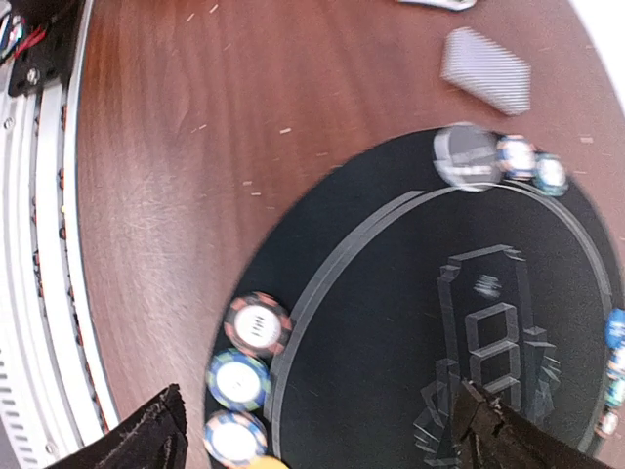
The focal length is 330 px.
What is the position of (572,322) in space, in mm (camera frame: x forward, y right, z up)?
(262, 263, -93)

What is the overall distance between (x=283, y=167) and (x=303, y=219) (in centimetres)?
4.0

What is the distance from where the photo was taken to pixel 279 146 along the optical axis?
0.769 feet

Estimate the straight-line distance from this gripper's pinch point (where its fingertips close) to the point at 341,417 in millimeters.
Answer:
147

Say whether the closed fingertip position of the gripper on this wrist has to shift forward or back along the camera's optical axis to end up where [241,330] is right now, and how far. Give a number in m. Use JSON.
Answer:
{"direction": "forward", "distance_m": 0.110}

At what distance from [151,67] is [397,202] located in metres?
0.226

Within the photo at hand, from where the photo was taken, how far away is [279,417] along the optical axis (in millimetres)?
208

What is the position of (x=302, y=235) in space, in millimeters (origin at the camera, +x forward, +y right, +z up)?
(227, -10, -2)

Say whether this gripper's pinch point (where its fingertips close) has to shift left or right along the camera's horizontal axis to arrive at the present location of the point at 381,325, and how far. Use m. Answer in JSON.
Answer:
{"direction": "right", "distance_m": 0.044}

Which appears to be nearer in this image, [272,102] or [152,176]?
[152,176]

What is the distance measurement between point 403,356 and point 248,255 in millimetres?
134

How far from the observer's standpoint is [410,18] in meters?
0.275

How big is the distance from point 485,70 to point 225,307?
0.307m

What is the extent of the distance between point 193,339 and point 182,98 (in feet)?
0.584

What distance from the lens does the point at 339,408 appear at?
0.707 feet

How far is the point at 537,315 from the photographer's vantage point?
0.254 meters

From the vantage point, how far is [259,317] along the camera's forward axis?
0.207m

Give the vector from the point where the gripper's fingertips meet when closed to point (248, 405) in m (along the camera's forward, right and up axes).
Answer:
(0.104, -0.047, -0.059)

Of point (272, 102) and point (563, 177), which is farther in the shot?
point (563, 177)

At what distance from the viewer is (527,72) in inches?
11.69

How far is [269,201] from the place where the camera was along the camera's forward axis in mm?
228

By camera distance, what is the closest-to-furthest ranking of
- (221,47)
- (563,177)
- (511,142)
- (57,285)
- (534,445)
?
(534,445), (57,285), (221,47), (511,142), (563,177)

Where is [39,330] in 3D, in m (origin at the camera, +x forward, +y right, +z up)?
(0.184, -0.213, -0.076)

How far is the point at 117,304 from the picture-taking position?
0.658 ft

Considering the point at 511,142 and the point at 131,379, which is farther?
the point at 511,142

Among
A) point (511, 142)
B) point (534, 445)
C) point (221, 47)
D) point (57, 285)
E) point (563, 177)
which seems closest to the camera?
point (534, 445)

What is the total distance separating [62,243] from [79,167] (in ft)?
0.195
